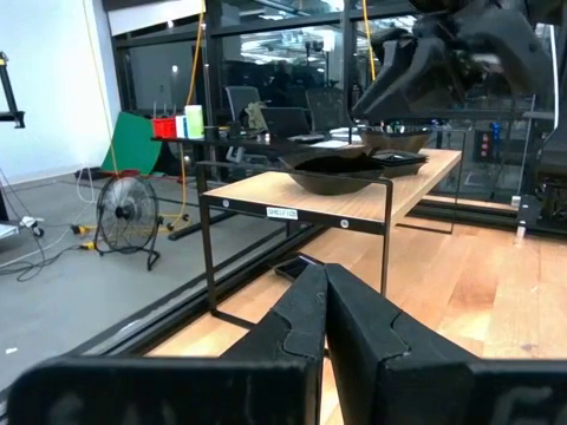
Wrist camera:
1. The spot at pixel (151, 73) or the spot at pixel (478, 143): which one is farther away from the camera?
The spot at pixel (151, 73).
2. Estimate depth: the spot at pixel (103, 142).
16.5 ft.
3. What's the distance from my viewpoint to the spot at pixel (288, 60)?
12.7 ft.
4. need distance the spot at pixel (288, 60) to the spot at pixel (103, 142)
9.0 ft.
5. What distance is there between the spot at pixel (138, 224) and the spot at pixel (143, 82)?
8.9 ft.
6. Do you think the spot at pixel (176, 230) or the spot at pixel (143, 82) is closer to the camera?
The spot at pixel (176, 230).
